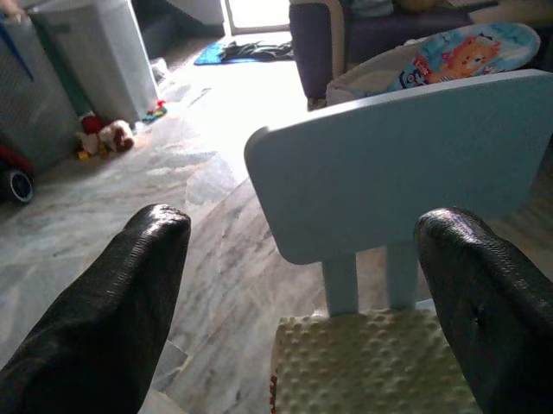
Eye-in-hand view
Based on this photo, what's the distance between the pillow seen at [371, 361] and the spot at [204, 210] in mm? ~833 mm
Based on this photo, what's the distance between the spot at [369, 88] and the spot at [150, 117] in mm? ~1012 mm
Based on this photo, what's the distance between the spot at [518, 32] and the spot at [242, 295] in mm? ~1160 mm
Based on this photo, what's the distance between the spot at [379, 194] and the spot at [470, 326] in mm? ~341 mm
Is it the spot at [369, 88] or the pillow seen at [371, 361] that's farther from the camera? the spot at [369, 88]
